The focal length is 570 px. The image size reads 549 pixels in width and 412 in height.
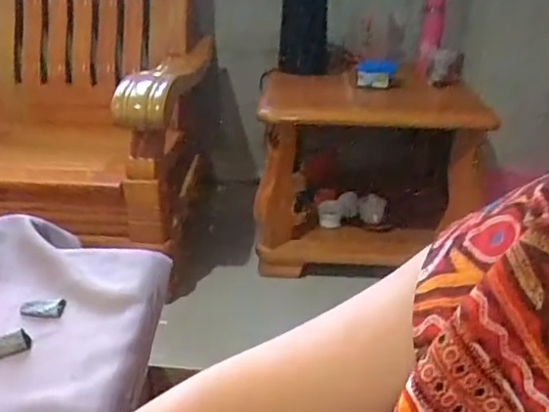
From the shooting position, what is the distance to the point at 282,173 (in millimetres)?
1761

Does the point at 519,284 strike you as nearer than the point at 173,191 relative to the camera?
Yes

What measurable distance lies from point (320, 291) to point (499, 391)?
4.770 feet

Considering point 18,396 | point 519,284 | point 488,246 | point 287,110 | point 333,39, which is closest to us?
point 519,284

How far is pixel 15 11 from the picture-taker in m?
2.216

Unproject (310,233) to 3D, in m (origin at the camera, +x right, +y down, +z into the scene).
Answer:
(0.106, 0.083, 1.706)

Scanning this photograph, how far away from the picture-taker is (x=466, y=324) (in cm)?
23.7

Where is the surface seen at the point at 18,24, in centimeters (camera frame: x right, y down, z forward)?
(-101.3, -71.6, 226.3)

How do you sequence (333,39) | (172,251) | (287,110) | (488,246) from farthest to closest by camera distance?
(333,39) → (172,251) → (287,110) → (488,246)

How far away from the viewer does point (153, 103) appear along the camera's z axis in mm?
1350

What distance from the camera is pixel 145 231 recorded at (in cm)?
150.7

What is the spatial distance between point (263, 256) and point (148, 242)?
336 millimetres

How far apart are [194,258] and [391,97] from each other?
729 millimetres

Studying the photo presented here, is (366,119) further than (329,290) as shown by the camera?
No

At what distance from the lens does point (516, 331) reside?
230 mm

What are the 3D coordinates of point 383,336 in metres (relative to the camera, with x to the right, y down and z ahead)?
(0.057, 0.069, 0.302)

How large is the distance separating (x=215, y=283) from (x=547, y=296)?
147.5cm

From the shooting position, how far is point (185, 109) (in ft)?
4.821

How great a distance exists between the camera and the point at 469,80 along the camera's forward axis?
5.028 ft

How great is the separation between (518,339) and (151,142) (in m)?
1.270

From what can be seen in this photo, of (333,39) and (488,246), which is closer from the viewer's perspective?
(488,246)

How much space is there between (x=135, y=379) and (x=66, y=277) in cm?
17.9

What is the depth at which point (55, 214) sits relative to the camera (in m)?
1.464
